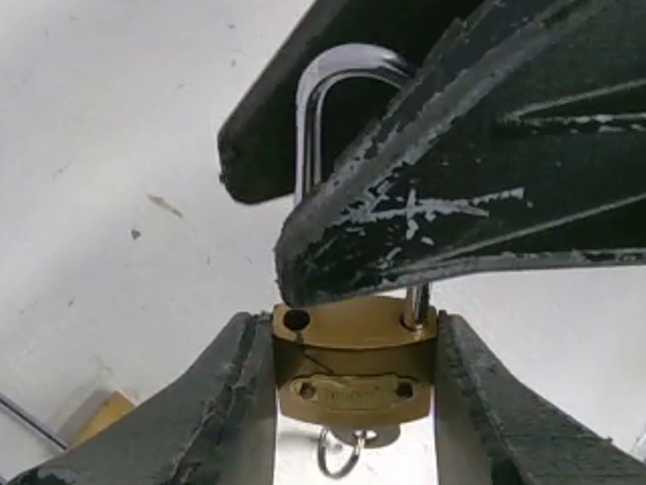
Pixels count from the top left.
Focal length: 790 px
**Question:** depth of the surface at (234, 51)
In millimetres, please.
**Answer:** About 338 mm from the camera.

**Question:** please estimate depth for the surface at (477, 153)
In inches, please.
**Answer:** I'd estimate 4.0 in.

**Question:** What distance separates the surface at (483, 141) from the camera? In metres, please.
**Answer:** I'd say 0.100 m.

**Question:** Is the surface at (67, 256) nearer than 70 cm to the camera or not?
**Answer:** Yes.

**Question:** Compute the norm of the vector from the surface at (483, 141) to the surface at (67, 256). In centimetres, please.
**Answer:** approx 22.7 cm

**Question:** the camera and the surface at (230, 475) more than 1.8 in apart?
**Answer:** Yes.

